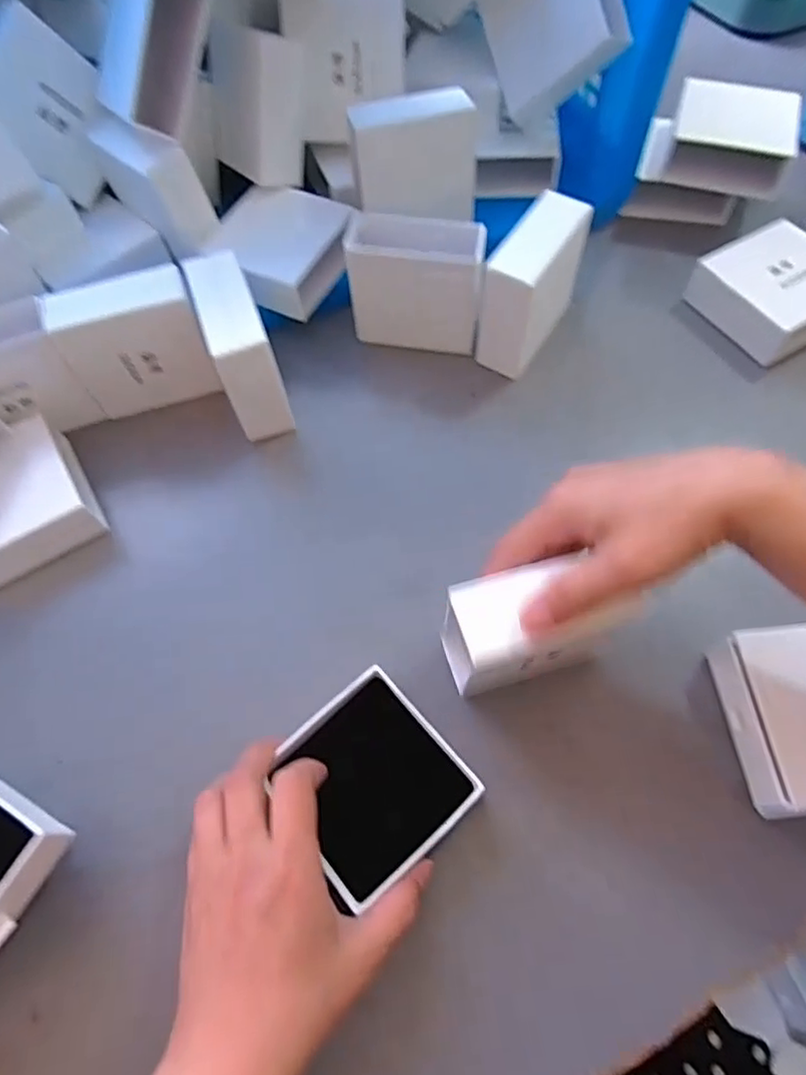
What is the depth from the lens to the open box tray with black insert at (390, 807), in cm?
33.5
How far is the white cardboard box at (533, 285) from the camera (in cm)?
45.2
